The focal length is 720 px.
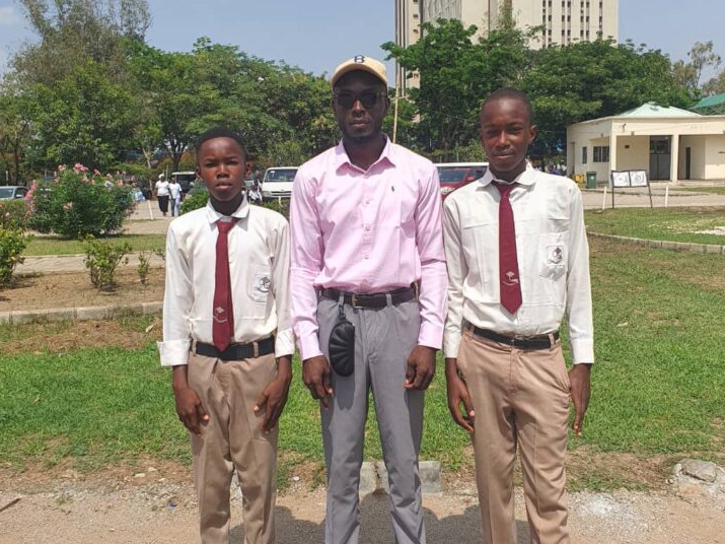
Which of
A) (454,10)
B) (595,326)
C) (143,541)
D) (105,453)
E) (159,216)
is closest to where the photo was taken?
(143,541)

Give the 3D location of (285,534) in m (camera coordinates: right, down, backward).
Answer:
(-0.36, 1.22, -3.36)

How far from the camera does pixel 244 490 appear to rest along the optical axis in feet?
9.19

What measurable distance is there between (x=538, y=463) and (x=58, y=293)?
301 inches

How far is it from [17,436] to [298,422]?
172cm

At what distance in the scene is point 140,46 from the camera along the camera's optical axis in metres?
46.5

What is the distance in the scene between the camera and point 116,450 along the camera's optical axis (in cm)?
424

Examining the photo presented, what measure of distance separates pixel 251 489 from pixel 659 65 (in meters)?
54.5

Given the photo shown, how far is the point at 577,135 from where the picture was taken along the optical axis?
148 ft

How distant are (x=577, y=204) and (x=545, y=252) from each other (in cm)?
21

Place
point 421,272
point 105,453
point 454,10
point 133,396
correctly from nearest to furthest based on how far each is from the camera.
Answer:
point 421,272 → point 105,453 → point 133,396 → point 454,10

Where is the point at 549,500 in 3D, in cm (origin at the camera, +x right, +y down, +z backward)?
(67, 82, -260)

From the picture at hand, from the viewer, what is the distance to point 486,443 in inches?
106

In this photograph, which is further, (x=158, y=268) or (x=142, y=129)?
(x=142, y=129)

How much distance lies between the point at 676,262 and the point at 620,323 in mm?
4374

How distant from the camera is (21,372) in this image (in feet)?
18.7

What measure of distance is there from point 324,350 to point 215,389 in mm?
465

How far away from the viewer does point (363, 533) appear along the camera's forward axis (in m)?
3.38

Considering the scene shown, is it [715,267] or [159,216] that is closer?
[715,267]

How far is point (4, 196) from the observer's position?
25865mm

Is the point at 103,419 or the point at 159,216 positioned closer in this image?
the point at 103,419

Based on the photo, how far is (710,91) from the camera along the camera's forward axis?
7161 cm

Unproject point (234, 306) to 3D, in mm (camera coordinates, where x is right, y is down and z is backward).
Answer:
(-484, 129, -2746)
